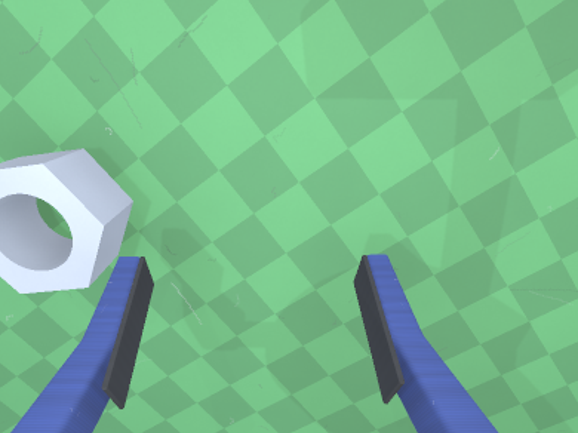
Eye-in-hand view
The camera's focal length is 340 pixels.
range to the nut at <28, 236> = 105 mm
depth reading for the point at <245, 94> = 99 mm
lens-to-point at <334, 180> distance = 110 mm
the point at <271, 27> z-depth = 92 mm
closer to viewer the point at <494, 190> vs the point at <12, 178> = the point at <12, 178>
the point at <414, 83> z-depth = 99 mm
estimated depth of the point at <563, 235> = 119 mm
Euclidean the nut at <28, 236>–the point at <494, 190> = 149 mm
